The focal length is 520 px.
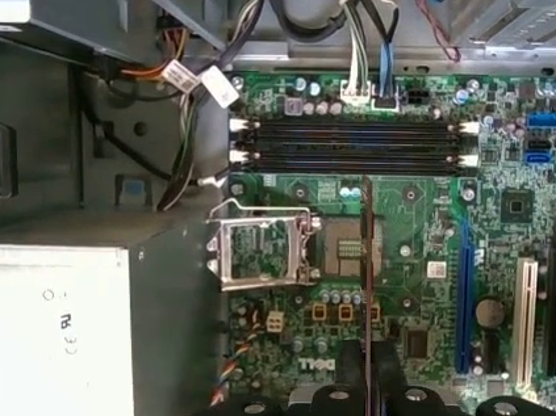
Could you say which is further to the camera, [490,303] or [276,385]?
[276,385]

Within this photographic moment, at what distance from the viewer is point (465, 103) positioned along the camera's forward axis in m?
0.332

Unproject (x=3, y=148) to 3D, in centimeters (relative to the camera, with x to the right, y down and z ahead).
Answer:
(-11.5, -2.5, 22.9)

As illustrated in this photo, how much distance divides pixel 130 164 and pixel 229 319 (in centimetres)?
13.0

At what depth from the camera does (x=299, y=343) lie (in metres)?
0.360

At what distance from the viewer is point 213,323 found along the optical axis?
0.364m

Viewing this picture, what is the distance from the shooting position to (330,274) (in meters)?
0.358

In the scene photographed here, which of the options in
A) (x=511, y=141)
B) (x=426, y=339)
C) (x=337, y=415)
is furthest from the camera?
(x=426, y=339)

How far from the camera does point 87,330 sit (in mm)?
233

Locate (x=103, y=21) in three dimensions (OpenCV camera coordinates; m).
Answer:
(-0.090, -0.097, 0.277)

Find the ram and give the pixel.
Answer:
[367, 257]

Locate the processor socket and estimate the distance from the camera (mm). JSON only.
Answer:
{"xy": [264, 248], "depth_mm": 364}

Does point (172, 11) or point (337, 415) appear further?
point (172, 11)

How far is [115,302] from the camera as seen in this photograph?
0.230 metres

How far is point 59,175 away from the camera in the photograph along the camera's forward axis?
35.8 centimetres

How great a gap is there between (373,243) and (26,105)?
8.95 inches

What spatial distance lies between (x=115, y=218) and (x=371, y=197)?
16.2 centimetres

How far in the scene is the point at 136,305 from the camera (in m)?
0.236

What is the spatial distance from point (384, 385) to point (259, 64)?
0.273 meters
